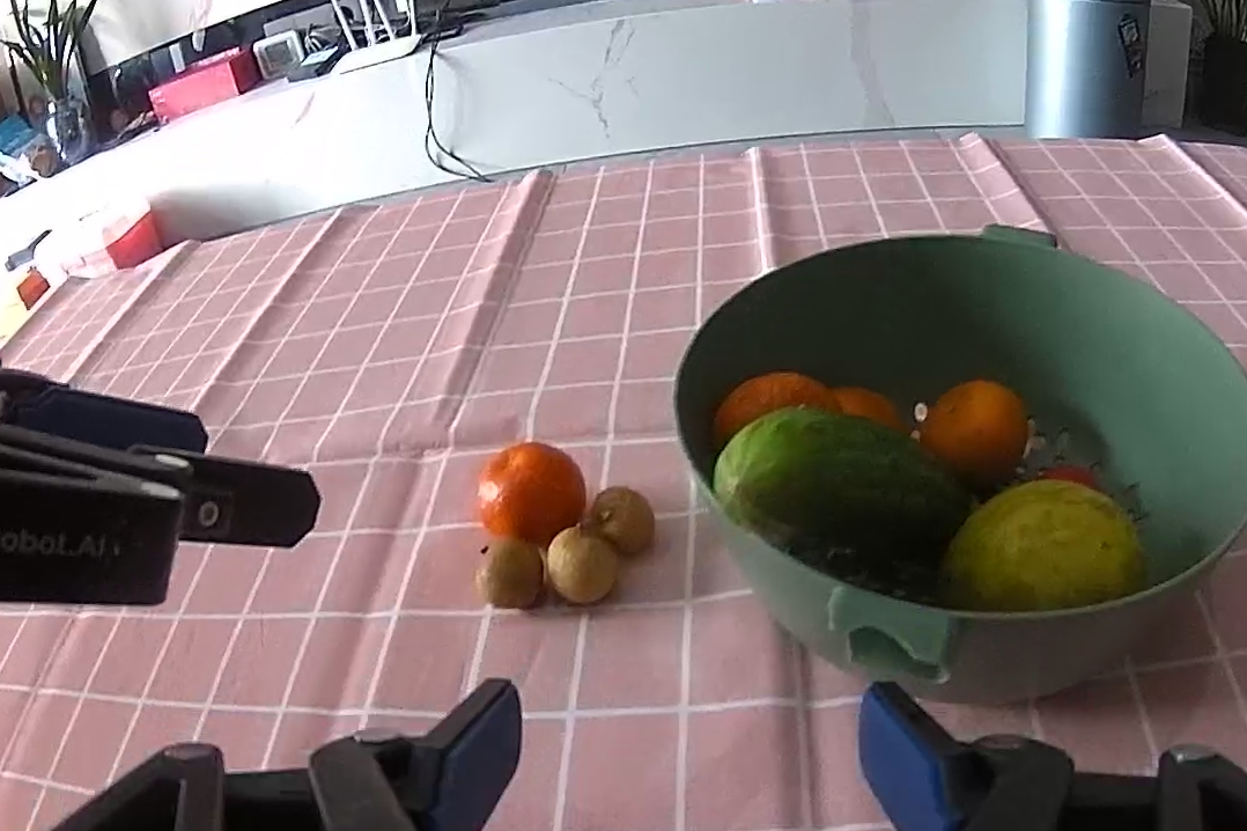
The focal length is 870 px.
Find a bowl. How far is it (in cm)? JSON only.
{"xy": [1107, 361], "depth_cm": 30.9}
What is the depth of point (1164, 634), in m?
0.269
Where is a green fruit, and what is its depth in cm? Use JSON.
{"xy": [1049, 544], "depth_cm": 23.2}
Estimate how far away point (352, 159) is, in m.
1.680
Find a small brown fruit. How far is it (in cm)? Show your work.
Position in the image: (619, 519)
Opposite edges: (595, 500), (653, 539)
Apparent size = √((653 - 595)² + (539 - 500)²) = 70 px
True size ≈ 2.6 cm
Depth = focal length · true size / apparent size = 870 · 2.6 / 70 = 32.3 cm
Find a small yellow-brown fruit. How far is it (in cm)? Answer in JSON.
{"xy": [509, 581], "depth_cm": 30.5}
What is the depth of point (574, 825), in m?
0.249
